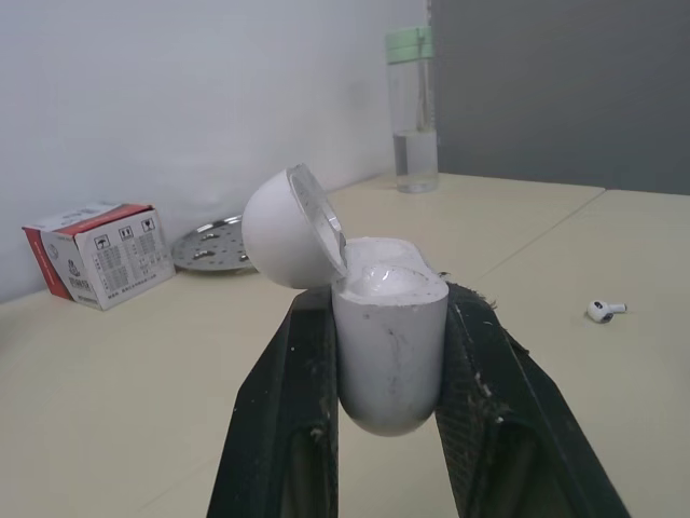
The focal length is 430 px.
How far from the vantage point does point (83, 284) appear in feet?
1.590

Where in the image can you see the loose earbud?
(604,311)

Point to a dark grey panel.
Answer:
(539, 87)

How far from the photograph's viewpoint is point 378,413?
7.5cm

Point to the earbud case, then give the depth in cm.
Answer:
(390, 345), 7.0 cm

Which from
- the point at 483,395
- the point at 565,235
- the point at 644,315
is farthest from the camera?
the point at 565,235

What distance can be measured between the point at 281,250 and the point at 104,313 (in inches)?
19.07

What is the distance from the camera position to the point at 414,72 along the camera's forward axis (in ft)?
2.180

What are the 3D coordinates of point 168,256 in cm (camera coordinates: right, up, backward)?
(-22.8, 0.4, -54.6)

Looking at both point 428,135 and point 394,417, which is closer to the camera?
point 394,417

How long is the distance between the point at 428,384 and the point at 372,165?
2.748ft

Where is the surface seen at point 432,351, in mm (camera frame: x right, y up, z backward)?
(15, -16, -73)

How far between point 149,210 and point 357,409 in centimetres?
51.3

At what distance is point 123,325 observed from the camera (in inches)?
17.61

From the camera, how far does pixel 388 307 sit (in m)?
0.068

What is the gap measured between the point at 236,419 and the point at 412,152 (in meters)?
0.692

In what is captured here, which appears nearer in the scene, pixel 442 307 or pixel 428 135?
pixel 442 307

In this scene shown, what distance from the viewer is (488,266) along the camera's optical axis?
440 millimetres

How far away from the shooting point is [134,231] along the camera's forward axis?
0.508 meters

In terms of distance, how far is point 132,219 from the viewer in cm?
50.5
